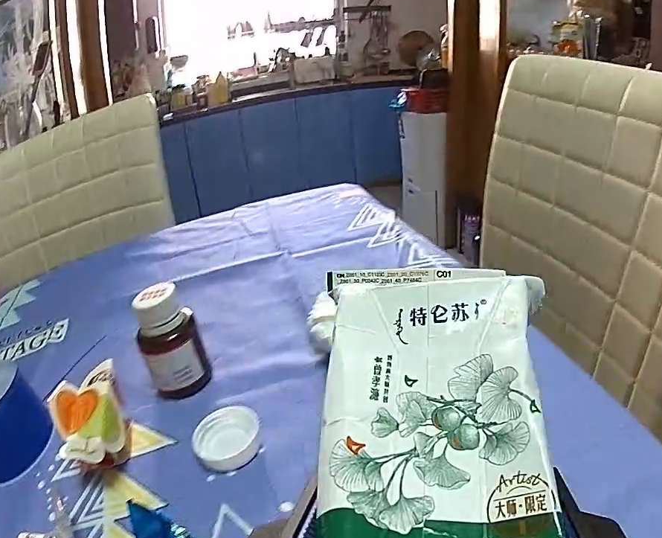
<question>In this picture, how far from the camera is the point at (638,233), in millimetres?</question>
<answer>376 mm.</answer>
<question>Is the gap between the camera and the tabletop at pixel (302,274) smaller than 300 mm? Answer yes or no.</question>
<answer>No.</answer>
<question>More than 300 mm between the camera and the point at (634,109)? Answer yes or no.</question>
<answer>Yes.</answer>
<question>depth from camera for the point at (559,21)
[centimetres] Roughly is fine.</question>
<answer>171 cm.</answer>
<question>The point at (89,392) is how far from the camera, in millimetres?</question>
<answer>261 mm.</answer>
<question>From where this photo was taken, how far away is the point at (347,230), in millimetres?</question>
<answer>508 mm.</answer>
